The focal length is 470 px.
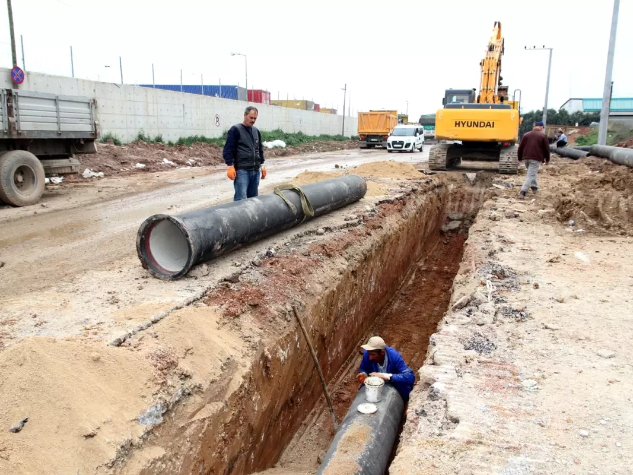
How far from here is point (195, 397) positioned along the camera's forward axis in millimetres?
3490

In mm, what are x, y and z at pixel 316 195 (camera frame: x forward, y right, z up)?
(7297, 0, 654)

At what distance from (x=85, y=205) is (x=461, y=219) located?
9789 mm

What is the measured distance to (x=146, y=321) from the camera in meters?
3.97

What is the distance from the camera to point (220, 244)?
5.15 metres

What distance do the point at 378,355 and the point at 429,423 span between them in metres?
1.89

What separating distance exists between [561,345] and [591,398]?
80cm

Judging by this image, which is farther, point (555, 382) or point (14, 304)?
point (14, 304)

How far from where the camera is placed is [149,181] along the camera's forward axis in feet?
42.3

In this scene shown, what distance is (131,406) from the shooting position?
3.12 m

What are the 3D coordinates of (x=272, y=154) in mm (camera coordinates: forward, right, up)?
(23894, -2239, 4170)

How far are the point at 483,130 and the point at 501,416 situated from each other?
39.6 feet

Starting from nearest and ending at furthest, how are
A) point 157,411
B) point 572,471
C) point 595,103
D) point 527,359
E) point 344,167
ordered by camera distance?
point 572,471, point 157,411, point 527,359, point 344,167, point 595,103

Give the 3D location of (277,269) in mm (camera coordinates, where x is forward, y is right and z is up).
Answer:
(5434, -441, -370)

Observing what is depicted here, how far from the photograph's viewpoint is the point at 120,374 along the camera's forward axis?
3.27m

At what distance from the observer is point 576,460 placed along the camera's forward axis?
262 centimetres

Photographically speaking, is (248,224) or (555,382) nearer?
(555,382)

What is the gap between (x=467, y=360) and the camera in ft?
12.4

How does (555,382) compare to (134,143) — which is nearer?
(555,382)

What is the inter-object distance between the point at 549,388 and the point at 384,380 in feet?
5.46

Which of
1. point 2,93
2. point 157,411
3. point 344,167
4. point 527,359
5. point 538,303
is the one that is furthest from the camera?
point 344,167

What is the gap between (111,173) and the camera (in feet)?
46.6

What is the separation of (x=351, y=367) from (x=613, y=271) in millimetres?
3622
